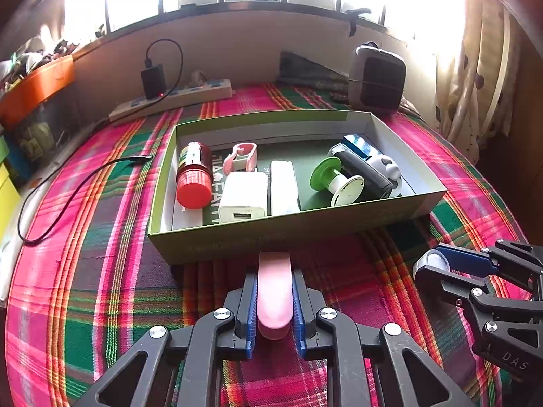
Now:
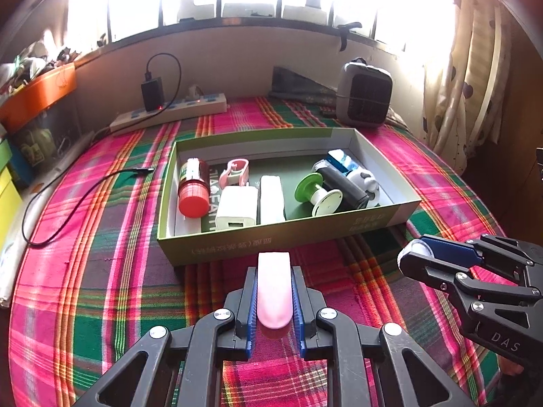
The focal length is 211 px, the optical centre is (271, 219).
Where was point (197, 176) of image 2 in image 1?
[198, 161]
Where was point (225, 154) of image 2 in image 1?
[230, 139]
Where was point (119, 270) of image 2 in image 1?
[111, 269]
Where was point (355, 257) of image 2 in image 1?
[380, 254]
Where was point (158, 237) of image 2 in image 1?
[152, 231]
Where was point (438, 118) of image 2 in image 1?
[451, 107]
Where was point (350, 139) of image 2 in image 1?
[367, 123]
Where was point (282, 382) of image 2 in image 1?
[297, 401]
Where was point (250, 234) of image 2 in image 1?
[259, 227]
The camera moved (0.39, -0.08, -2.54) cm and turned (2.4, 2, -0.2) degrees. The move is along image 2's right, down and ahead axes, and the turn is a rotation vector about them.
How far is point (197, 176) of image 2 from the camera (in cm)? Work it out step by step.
Match in image 1: (198, 161)
Lens distortion: too large to triangulate
Depth ≈ 17.9 cm
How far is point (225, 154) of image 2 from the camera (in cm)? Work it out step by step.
Match in image 1: (230, 139)
Lens distortion: too large to triangulate
Depth ≈ 24.5 cm
